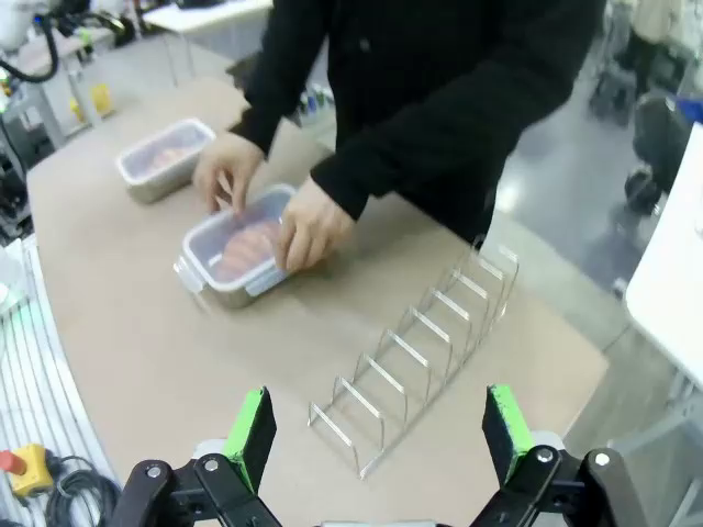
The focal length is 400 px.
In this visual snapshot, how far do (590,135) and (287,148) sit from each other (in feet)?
8.97

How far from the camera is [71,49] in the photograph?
1388 millimetres

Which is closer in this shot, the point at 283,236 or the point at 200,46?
the point at 283,236

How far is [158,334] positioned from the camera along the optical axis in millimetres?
514

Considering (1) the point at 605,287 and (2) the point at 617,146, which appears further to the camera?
(2) the point at 617,146

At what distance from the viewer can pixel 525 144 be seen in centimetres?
237.3

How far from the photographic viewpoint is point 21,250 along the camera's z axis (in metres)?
0.78

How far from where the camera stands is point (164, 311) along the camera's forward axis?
53.7 cm

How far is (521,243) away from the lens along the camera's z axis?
6.019 feet

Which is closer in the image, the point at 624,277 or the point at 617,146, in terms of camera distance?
the point at 624,277

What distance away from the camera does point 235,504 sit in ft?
0.31

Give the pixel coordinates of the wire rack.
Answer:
(412, 355)

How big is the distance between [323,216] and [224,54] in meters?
3.53

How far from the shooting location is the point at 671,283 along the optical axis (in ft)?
1.88

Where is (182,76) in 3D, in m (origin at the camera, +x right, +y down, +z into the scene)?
(-1.391, -1.626, 2.808)

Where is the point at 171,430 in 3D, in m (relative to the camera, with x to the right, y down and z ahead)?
(-0.222, 0.194, 0.432)

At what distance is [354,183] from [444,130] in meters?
0.13

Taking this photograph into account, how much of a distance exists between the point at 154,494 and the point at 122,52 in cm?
513.6
